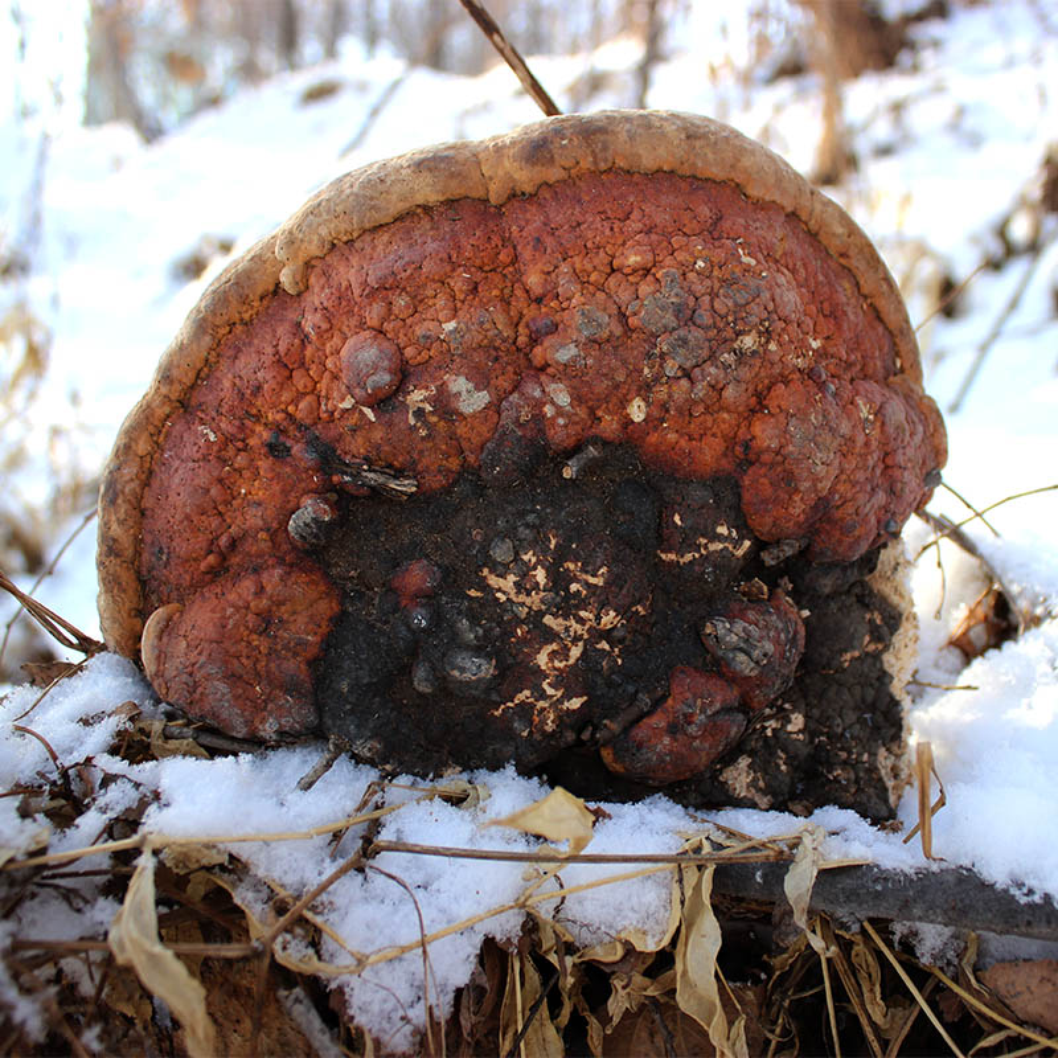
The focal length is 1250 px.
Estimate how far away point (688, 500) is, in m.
0.284
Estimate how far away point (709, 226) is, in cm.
27.8
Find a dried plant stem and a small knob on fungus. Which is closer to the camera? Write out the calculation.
Dried plant stem: pixel (582, 857), depth ≈ 25.1 cm
Small knob on fungus: pixel (679, 732), depth ≈ 28.4 cm
Compare the depths: 25.1 < 28.4
Answer: dried plant stem
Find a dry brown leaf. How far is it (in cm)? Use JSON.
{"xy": [806, 881], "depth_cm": 26.3}
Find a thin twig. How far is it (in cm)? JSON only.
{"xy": [975, 553], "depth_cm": 38.6}
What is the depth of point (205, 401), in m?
0.288
